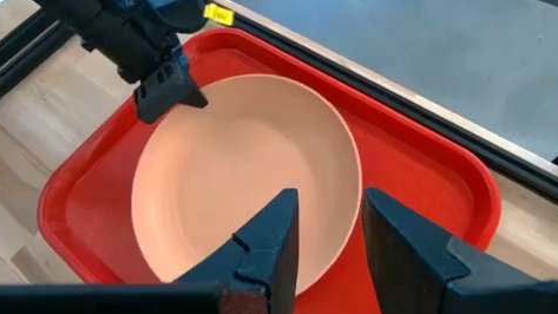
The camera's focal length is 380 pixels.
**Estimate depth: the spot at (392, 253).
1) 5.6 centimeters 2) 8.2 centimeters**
2) 8.2 centimeters

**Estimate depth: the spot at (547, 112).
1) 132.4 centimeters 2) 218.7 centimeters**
1) 132.4 centimeters

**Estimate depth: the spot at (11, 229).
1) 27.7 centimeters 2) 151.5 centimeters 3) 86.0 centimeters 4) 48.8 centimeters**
4) 48.8 centimeters

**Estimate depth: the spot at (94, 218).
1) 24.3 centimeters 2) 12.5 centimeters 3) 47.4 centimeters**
3) 47.4 centimeters

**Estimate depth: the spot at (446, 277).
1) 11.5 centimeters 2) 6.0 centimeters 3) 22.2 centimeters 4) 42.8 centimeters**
2) 6.0 centimeters

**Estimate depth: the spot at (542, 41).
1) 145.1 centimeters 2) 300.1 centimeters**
1) 145.1 centimeters

